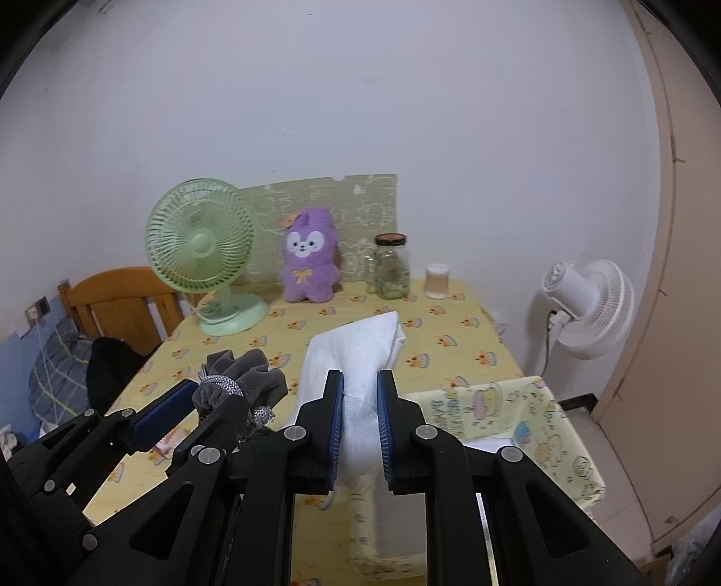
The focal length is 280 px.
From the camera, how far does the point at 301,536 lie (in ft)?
0.650

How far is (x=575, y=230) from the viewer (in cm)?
62.9

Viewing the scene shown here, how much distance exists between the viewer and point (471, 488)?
0.053 m

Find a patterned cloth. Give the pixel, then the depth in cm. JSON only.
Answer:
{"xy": [509, 410], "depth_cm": 25.1}

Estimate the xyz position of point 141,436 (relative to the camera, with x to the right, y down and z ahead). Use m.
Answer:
(-0.100, 0.059, 0.089)

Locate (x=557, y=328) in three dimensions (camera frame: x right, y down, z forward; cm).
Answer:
(54.2, 5.2, 61.3)

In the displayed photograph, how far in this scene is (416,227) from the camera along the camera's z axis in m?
0.665

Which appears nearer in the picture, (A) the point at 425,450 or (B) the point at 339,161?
(A) the point at 425,450

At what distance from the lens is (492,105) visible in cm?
49.7

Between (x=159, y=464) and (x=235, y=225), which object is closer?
(x=159, y=464)

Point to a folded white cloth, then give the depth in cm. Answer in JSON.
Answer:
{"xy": [356, 356], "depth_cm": 12.8}

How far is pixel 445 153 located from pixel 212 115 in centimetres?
60.9

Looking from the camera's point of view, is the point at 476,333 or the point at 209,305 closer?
the point at 476,333

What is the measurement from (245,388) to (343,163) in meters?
0.601

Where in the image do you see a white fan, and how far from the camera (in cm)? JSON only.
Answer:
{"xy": [590, 307], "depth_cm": 52.8}

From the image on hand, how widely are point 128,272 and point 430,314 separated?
3.091 ft

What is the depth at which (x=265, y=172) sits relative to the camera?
1.983ft

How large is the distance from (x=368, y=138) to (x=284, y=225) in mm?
295

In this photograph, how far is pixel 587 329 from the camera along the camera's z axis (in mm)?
524

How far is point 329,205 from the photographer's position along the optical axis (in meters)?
0.646
